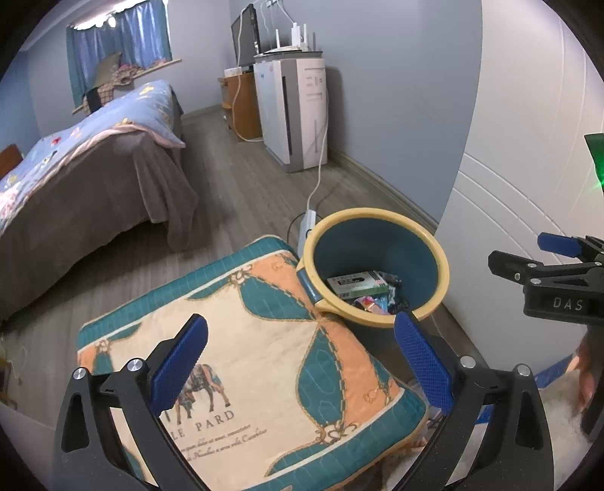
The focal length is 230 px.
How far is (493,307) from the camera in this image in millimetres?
397

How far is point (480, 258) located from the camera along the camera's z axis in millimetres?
413

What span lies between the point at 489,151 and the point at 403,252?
0.289 m

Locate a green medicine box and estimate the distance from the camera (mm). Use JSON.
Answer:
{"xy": [356, 284], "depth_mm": 507}

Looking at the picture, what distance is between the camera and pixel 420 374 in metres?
0.077

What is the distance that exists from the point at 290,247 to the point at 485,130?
18.69 inches

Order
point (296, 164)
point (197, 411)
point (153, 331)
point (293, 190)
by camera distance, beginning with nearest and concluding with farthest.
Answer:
point (197, 411) → point (153, 331) → point (293, 190) → point (296, 164)

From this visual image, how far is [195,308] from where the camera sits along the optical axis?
36.3 cm

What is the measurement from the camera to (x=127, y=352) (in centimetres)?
29.8

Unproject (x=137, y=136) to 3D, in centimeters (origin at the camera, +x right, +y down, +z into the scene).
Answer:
(-52.7, -36.4, 54.0)

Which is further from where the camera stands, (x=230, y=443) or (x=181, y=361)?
(x=230, y=443)

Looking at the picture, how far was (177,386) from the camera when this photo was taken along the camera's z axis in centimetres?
7.1

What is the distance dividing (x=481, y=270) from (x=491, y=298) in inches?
2.88

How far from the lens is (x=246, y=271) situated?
0.404m

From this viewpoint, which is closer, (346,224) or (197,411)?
(197,411)

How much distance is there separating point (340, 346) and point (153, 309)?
332mm

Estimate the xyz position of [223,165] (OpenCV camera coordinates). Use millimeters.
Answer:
(-465, -492, 1250)

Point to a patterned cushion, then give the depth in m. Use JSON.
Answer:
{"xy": [265, 339], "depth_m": 0.324}

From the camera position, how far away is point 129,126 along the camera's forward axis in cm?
51.6
